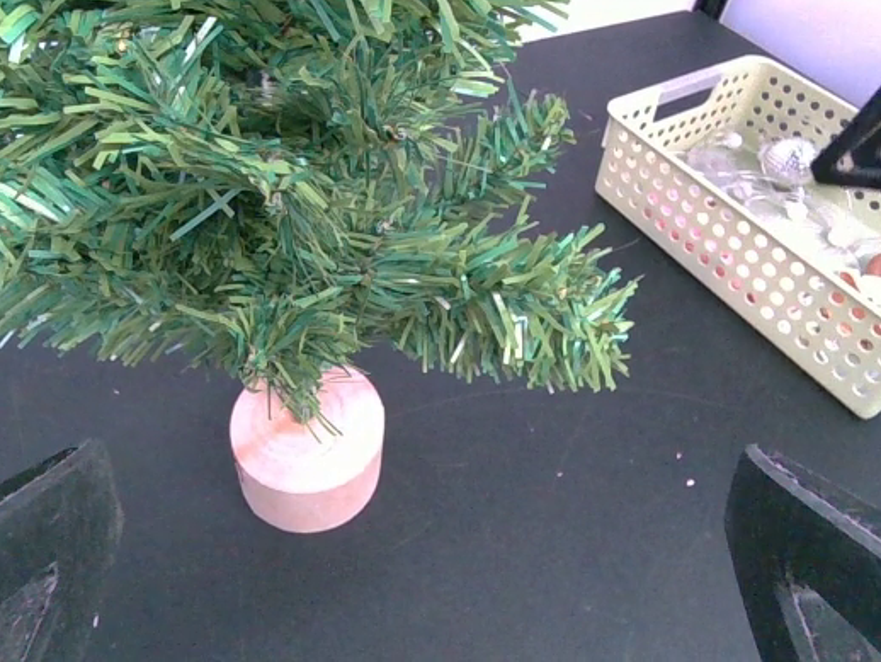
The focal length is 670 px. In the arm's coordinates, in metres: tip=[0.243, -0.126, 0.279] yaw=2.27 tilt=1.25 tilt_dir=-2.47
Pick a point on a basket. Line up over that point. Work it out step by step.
Basket: at (725, 245)
Going straight down, the gripper lands: below the picture
Gap right in the picture ≈ 0.233 m
Gap up in the picture ≈ 0.308 m
Picture right, in the arm's axes = (cos(yaw), sin(yaw)) = (cos(2.27), sin(2.27)) = (-0.644, 0.765)
Picture up, in the arm's axes = (-sin(yaw), cos(yaw)) = (-0.765, -0.644)
Move = gap right × picture right + gap up × picture up = 0.233 × (-0.644, 0.765) + 0.308 × (-0.765, -0.644) = (-0.386, -0.020) m
Target = tip + move = (0.243, -0.126) + (-0.386, -0.020) = (-0.143, -0.146) m
Length of the move = √((-0.386)² + (-0.020)²) = 0.387 m
Lined up already (within 0.02 m)? 0.387 ≥ 0.02, so no
